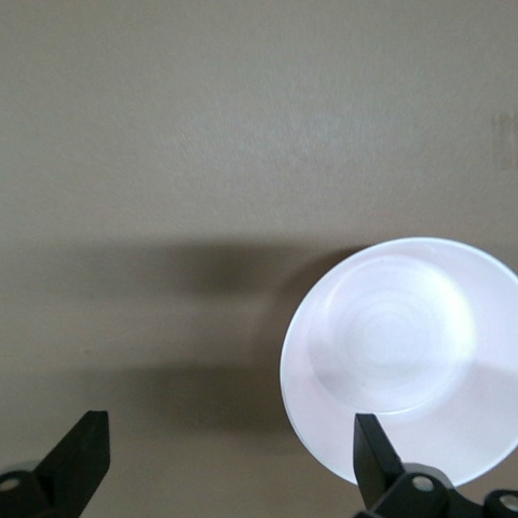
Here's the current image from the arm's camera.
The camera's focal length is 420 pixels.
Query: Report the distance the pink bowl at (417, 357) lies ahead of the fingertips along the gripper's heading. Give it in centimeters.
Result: 6.3
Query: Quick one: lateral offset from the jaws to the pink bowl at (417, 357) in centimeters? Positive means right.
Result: 9.6
